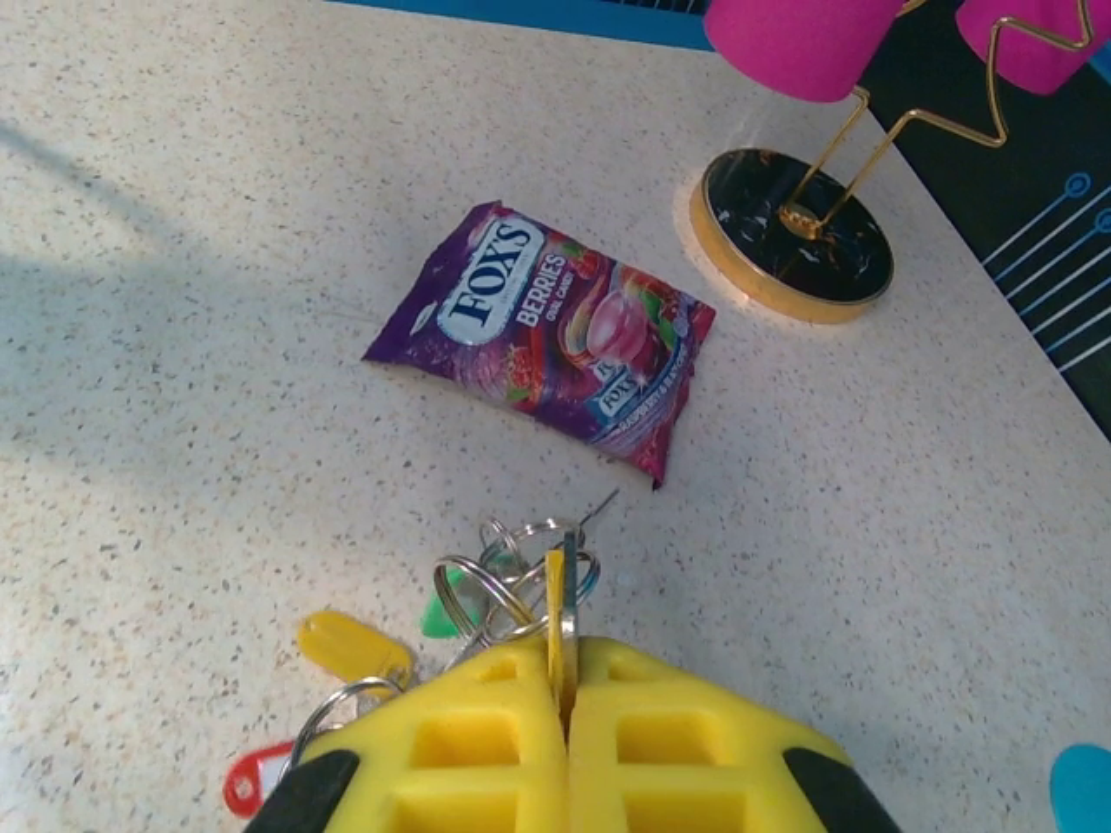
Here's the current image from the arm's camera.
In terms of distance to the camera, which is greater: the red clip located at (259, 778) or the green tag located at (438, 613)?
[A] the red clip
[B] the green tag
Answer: B
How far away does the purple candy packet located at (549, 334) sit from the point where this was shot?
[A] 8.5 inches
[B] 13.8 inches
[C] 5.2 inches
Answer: B
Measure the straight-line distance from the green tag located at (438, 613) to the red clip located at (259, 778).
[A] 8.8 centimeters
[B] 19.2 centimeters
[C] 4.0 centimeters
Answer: A
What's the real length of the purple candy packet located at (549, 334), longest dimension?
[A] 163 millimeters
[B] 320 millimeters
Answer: A
